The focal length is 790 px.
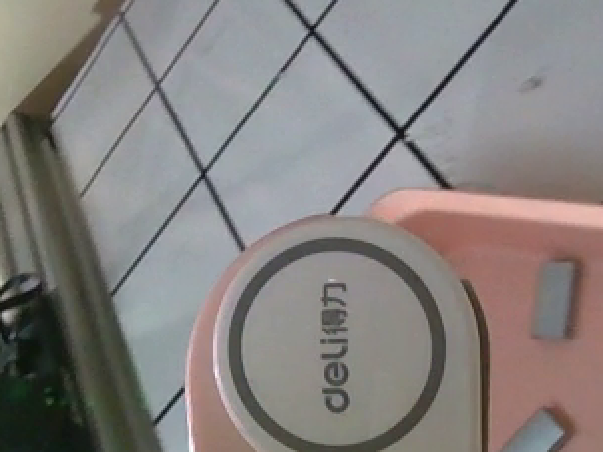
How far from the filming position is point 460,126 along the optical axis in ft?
1.067

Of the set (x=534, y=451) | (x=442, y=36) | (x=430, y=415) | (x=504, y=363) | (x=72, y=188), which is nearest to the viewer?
(x=430, y=415)

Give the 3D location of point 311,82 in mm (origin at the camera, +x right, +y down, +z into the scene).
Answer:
(5, -72, 405)

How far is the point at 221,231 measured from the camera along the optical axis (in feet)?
1.377

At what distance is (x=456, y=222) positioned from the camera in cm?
27.7

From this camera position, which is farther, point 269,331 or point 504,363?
point 504,363

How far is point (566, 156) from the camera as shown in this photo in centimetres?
28.5

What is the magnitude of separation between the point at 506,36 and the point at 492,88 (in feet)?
0.074

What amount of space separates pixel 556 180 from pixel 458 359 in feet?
0.747

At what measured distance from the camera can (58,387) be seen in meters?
0.475

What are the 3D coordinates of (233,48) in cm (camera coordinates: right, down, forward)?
(-3.9, -10.3, 46.7)

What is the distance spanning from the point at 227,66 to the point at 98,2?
0.812 ft

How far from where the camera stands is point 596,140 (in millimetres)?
278

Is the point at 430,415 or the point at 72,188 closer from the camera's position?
the point at 430,415

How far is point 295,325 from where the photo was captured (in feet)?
0.251

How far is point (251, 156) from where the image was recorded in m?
0.422

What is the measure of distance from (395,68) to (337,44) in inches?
1.86

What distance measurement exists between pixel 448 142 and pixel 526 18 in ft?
0.189

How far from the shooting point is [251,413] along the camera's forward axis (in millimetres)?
75

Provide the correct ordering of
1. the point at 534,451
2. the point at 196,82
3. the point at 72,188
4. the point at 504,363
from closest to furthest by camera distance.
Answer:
the point at 534,451 → the point at 504,363 → the point at 196,82 → the point at 72,188

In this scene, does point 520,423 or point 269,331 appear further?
point 520,423

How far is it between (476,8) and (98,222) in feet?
0.951

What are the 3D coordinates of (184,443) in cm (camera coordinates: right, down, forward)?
(-5.9, 10.9, 39.0)
